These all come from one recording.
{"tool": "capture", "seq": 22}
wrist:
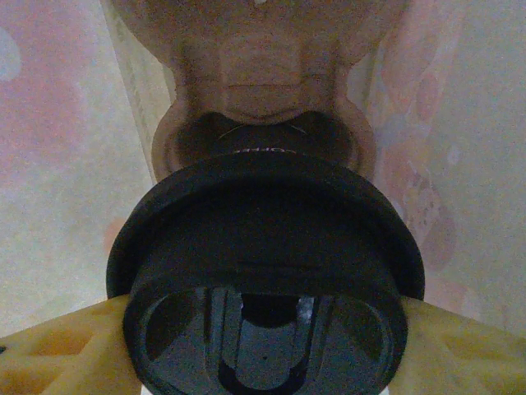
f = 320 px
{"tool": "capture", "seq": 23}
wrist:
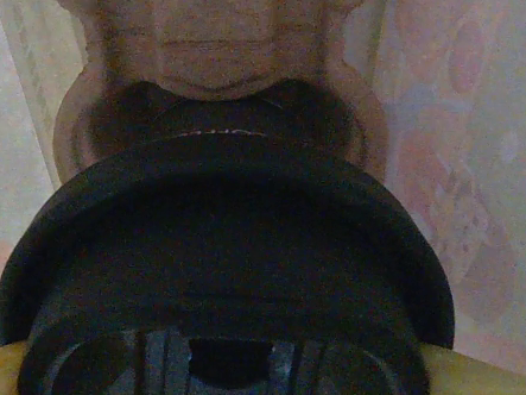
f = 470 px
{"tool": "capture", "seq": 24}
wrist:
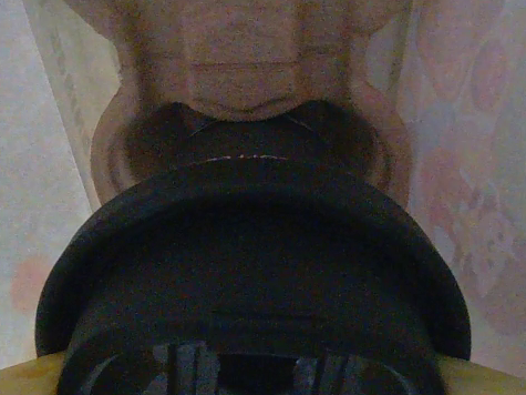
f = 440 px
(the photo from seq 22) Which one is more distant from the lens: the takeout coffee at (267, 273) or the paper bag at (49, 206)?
paper bag
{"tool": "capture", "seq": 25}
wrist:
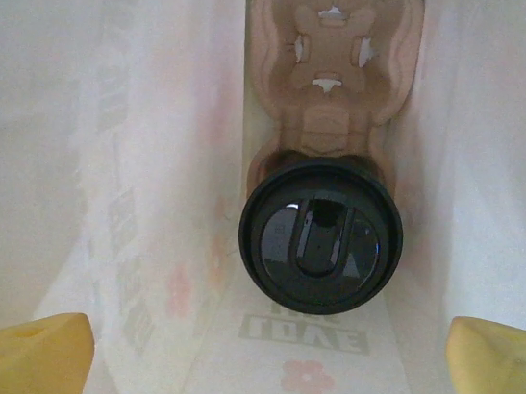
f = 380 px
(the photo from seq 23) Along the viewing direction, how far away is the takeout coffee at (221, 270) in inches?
2.6
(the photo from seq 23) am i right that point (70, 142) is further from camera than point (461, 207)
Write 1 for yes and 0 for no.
0
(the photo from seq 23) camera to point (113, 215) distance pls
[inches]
3.0
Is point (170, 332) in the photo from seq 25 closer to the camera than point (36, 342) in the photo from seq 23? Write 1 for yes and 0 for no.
0
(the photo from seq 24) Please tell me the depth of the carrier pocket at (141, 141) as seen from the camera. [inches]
5.3
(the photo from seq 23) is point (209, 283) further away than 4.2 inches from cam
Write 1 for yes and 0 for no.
0
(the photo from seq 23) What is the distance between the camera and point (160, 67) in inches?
4.7
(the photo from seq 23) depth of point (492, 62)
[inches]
6.9
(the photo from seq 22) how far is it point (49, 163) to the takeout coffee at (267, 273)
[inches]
7.9
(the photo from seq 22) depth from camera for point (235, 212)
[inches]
2.9
